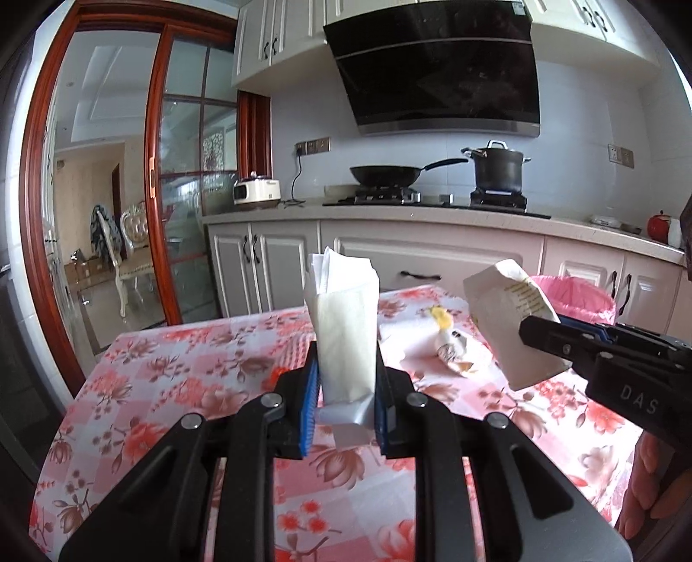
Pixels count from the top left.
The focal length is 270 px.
[request] Along the viewing direction, how far away is the bench near <164, 381>? Round it.
[reply] roughly 0.32 m
[request] So how far away from us is the white folded paper napkin packet near <346, 329> in this picture? Round it.
[reply] roughly 0.10 m
[request] What distance separates point <533, 253> from the camera? Round it.
[reply] roughly 0.60 m
[request] From the camera's viewpoint, is point <494, 145> closer in than point <504, 325>? Reply YES or NO.
[reply] NO
